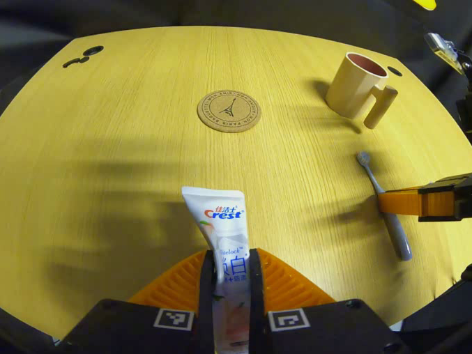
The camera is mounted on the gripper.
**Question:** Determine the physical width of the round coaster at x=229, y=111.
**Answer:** 93 mm

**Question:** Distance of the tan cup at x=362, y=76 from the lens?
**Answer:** Roughly 266 mm from the viewpoint.

